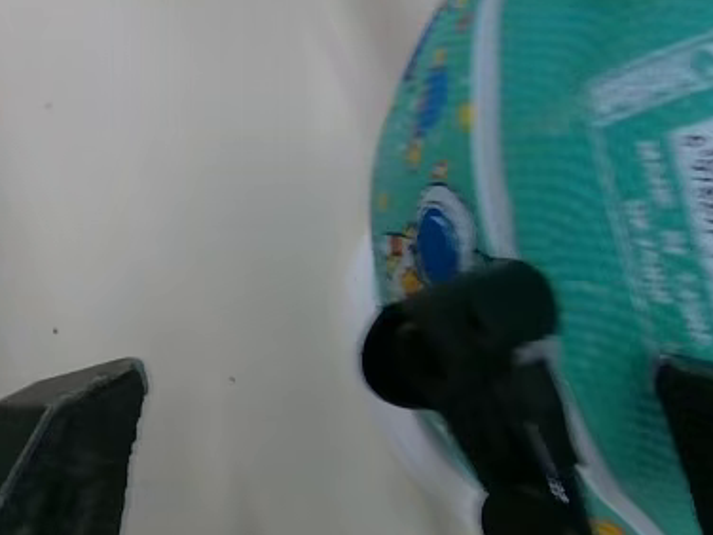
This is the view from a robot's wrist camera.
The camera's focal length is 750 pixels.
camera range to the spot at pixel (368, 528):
17.1 centimetres.
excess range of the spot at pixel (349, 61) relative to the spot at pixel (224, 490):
9.9 centimetres.
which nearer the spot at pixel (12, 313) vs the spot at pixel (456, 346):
The spot at pixel (456, 346).
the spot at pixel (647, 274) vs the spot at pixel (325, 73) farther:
The spot at pixel (325, 73).
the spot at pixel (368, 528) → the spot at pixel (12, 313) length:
9.3 centimetres.
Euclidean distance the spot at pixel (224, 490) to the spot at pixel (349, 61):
15.5 centimetres.
